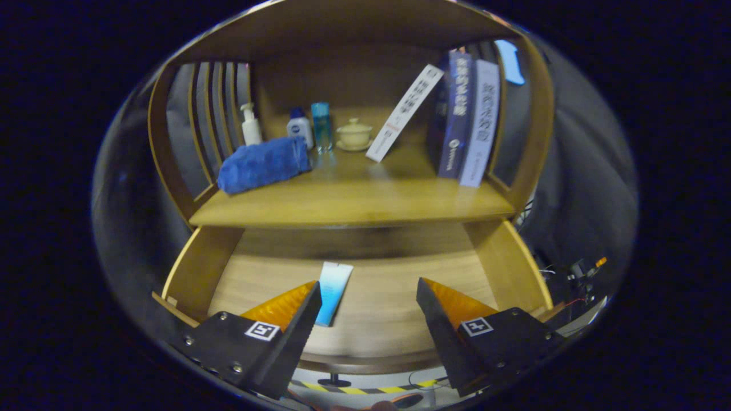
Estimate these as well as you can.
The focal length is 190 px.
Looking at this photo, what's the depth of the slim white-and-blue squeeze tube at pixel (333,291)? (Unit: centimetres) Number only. 25.1
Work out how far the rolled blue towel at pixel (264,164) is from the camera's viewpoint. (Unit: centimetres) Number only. 26.4
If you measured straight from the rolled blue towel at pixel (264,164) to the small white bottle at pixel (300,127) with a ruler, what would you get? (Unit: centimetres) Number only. 18.5
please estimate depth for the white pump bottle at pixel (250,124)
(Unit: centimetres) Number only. 32.7
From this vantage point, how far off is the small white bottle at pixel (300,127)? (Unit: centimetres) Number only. 38.1
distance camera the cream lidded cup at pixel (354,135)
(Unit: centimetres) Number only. 37.4
